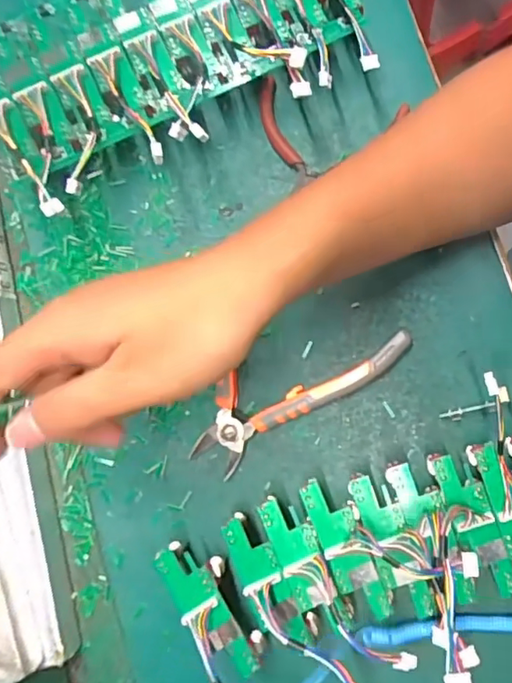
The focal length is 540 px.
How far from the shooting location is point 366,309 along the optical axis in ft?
1.181

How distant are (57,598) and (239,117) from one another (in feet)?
1.112

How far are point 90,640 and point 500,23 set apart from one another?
107.1 cm

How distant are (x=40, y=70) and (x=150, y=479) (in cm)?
27.5

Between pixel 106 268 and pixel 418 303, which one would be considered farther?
pixel 106 268

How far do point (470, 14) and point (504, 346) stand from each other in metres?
1.100

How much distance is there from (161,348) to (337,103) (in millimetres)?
235

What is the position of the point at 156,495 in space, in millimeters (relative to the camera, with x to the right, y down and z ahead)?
(-60, 99, 379)

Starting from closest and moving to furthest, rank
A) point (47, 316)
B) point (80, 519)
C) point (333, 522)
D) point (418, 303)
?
point (47, 316) → point (333, 522) → point (418, 303) → point (80, 519)

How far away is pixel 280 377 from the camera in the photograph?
0.366 metres

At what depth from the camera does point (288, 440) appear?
366 mm

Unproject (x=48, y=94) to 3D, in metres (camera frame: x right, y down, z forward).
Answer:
(-0.129, -0.159, 0.363)

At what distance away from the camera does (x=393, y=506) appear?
12.35 inches

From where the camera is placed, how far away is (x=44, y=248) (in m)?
0.405

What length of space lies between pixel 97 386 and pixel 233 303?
65 mm

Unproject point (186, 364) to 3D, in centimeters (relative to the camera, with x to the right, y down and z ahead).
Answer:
(-2.8, 0.9, 24.5)

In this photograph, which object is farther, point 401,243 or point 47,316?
point 401,243

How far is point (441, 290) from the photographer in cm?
35.1

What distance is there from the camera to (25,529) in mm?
378

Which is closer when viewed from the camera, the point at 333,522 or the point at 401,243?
the point at 401,243

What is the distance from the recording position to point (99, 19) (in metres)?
0.362

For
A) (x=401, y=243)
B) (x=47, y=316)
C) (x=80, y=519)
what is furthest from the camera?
(x=80, y=519)

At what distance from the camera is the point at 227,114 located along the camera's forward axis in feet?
1.265
